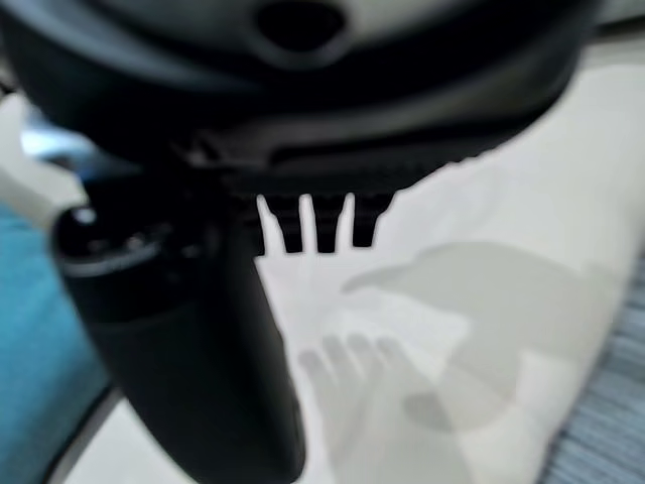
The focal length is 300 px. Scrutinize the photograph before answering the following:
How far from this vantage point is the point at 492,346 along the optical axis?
0.204 metres

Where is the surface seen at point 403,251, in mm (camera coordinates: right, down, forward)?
(72, -1, 268)

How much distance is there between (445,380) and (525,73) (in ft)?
0.659

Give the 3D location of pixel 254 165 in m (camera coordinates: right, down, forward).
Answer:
(-0.013, -0.017, 0.060)

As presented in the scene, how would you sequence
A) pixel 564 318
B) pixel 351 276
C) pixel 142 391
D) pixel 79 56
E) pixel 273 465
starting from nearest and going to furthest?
pixel 79 56, pixel 142 391, pixel 273 465, pixel 564 318, pixel 351 276

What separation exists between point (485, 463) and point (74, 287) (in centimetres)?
22.9

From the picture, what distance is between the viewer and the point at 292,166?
62mm

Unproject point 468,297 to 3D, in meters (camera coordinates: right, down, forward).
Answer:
(0.107, 0.034, 0.223)

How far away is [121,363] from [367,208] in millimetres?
93

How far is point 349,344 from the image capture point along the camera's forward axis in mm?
253

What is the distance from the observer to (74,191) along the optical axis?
0.471 metres

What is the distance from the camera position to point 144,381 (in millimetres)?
68

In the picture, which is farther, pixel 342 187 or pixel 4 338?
pixel 4 338

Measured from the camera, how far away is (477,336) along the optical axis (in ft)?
0.687

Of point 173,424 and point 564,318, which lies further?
point 564,318

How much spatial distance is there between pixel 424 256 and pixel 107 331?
0.234 metres

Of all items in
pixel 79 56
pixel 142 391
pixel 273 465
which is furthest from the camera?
pixel 273 465

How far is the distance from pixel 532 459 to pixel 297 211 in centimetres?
21.3

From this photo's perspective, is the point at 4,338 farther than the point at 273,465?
Yes

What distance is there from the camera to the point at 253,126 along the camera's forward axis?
5.3cm

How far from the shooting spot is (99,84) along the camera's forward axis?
0.148ft

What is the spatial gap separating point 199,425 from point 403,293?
0.199 metres

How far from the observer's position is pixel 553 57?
5.0cm
